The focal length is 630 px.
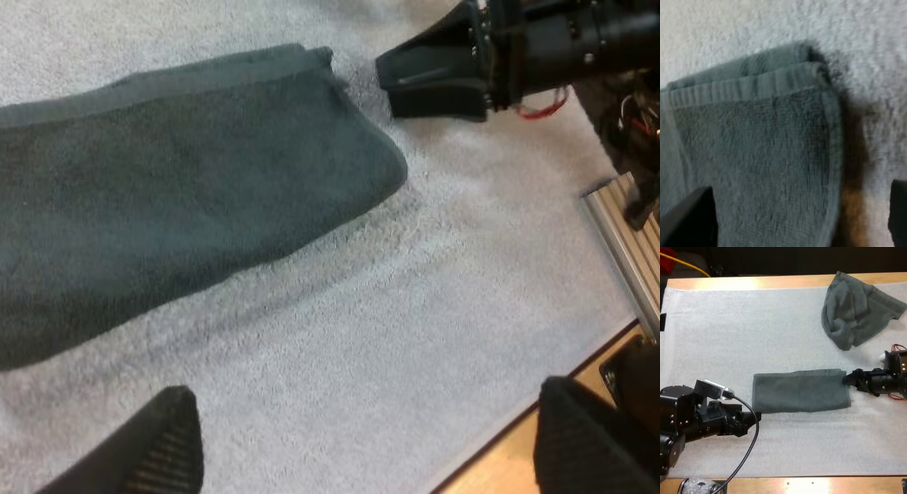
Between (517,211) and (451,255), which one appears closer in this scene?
(451,255)

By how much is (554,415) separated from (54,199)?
0.314 metres

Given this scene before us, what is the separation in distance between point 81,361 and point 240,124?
0.592 ft

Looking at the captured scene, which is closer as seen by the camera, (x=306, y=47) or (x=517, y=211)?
(x=306, y=47)

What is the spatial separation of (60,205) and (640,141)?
111.6 centimetres

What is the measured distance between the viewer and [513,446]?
1.513 feet

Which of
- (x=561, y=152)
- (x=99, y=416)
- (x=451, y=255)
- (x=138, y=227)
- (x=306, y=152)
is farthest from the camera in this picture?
(x=561, y=152)

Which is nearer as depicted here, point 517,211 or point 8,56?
point 8,56

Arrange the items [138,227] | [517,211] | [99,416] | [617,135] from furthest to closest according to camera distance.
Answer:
[617,135] → [517,211] → [138,227] → [99,416]

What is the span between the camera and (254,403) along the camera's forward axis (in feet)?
1.200

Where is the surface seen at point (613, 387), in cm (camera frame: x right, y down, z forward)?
(22.8, 11.0, 53.7)

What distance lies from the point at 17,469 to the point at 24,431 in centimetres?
1.7

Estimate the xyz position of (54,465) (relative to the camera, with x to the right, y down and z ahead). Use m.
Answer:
(-0.139, 0.100, 0.303)

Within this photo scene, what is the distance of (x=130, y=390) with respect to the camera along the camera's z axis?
0.332 m

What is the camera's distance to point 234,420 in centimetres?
35.7

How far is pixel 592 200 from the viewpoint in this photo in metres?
0.596

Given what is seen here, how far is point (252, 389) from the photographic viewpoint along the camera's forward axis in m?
0.368

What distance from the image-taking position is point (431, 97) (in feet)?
1.420

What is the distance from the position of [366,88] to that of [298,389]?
0.245m

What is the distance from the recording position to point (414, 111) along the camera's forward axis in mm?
455

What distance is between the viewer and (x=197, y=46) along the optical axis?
1.379 feet

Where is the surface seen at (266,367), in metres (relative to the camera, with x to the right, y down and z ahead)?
(-0.047, 0.065, 0.377)

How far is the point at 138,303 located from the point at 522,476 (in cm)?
29.8
